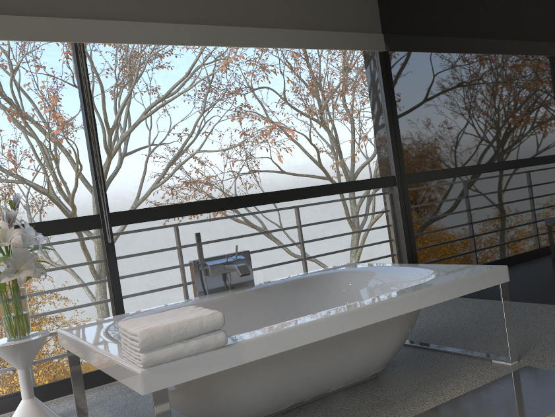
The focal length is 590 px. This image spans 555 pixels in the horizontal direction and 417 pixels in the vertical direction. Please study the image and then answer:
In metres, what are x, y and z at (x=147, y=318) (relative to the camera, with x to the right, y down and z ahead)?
(-0.49, 0.41, 2.20)

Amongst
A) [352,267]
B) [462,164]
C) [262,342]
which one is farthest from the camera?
[462,164]

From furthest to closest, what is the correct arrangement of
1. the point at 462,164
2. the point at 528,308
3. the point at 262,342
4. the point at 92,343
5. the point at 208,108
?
the point at 208,108 → the point at 462,164 → the point at 528,308 → the point at 92,343 → the point at 262,342

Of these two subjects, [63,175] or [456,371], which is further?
[63,175]

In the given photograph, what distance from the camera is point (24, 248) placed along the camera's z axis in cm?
308

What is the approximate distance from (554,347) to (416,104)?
246 cm

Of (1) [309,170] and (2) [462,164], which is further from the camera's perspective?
(1) [309,170]

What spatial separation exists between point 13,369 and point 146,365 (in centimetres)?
511

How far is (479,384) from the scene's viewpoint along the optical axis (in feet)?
8.98

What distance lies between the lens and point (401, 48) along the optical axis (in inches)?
197

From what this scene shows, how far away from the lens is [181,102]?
5950 millimetres

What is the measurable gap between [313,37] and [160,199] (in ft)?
6.80

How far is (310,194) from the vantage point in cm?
469

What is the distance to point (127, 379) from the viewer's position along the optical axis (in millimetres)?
2072

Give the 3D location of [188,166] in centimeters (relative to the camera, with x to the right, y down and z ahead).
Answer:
(-88, -41, 581)

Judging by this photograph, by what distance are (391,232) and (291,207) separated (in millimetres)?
2114

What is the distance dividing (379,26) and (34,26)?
2.87 meters

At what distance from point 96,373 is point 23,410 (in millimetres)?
703

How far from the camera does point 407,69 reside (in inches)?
196

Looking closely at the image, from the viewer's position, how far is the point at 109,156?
16180 millimetres

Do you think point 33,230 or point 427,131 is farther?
point 427,131

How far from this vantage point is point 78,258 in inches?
203

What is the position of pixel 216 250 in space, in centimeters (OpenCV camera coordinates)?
(-59, 40, 566)
